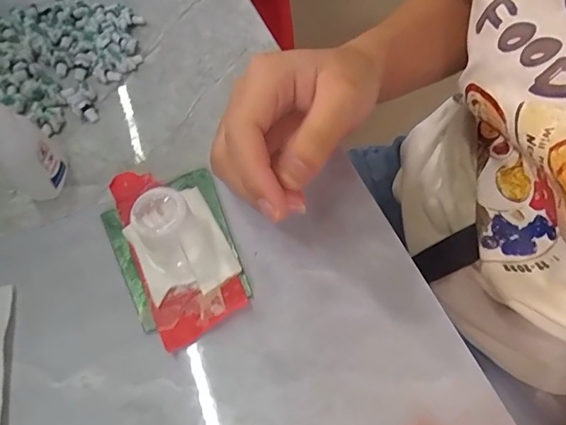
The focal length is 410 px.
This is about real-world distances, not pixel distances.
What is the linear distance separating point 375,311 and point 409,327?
0.017 metres

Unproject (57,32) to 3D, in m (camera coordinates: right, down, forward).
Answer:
(-0.178, -0.142, 0.313)

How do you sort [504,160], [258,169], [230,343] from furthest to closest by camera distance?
[504,160] > [230,343] > [258,169]

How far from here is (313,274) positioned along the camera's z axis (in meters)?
0.223

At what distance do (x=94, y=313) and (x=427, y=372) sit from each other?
0.167 m

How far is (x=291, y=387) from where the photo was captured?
0.196 metres

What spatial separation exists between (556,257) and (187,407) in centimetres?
23.0

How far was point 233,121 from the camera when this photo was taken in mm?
184

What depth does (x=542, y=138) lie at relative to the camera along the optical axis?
227 mm

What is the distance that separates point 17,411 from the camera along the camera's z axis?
19.1 cm

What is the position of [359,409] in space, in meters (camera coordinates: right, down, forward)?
(0.034, 0.088, 0.190)

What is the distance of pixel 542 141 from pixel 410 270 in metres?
0.100

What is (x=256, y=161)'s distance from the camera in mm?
182

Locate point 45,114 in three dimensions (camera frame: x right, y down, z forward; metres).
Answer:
(-0.160, -0.066, 0.269)

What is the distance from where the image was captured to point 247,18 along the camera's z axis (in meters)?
0.324

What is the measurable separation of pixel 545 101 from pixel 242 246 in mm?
181

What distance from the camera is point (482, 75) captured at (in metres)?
0.261

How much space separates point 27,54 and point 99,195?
0.144 metres

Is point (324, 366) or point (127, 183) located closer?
point (324, 366)

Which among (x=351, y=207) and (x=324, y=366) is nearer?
(x=324, y=366)

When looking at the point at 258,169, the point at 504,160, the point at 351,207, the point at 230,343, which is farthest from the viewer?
the point at 504,160

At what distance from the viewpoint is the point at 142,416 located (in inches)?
7.54
